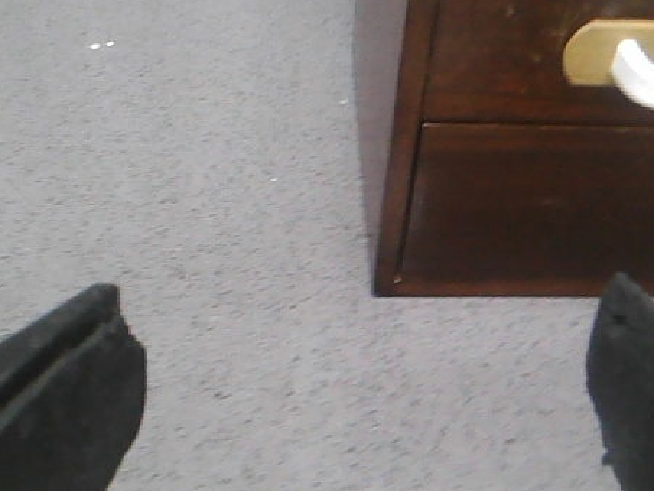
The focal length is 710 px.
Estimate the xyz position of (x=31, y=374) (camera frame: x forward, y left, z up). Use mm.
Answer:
(82, 32, -14)

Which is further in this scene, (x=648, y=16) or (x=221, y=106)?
(x=221, y=106)

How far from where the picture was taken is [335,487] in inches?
12.22

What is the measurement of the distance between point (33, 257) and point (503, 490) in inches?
10.58

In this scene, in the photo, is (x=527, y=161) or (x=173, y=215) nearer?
(x=527, y=161)

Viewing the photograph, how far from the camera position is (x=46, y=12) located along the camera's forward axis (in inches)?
23.67

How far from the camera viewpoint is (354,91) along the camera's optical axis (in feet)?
1.678

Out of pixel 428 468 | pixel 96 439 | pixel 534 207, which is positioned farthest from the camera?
pixel 534 207

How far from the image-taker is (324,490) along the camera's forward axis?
0.310 metres

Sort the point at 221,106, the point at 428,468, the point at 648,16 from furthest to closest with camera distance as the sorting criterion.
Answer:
the point at 221,106 > the point at 428,468 > the point at 648,16

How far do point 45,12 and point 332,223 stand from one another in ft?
1.151

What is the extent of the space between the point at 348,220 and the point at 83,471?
33.9cm

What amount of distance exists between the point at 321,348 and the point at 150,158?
0.187 meters

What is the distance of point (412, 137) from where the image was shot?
0.308 m

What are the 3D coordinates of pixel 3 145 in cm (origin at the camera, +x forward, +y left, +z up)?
(47.0, 20.8, 6.6)

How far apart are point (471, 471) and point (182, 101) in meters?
0.326

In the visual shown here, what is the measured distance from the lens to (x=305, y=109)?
20.04 inches

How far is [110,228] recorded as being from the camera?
41.7 centimetres

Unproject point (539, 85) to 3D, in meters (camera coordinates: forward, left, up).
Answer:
(0.291, -0.090, 0.067)

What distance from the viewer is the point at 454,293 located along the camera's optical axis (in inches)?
15.01

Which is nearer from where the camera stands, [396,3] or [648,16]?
[648,16]

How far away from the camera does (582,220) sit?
344 millimetres

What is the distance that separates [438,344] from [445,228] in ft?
0.196
